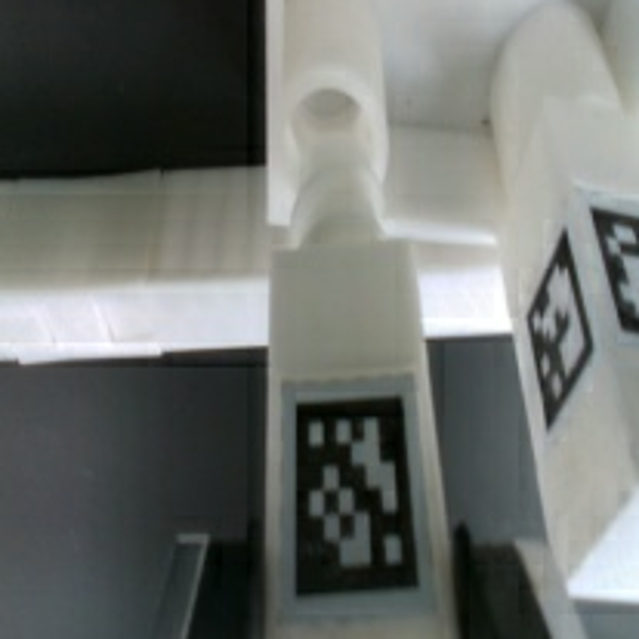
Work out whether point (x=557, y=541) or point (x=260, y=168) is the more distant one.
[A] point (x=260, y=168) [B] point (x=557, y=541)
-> A
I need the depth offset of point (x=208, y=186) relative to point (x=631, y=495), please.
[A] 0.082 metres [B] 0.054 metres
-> A
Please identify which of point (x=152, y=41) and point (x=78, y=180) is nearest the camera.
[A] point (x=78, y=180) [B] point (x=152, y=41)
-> B
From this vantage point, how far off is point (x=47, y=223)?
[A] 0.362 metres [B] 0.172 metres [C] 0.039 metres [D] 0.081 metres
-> B
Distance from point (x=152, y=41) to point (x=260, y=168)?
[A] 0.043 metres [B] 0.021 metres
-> A
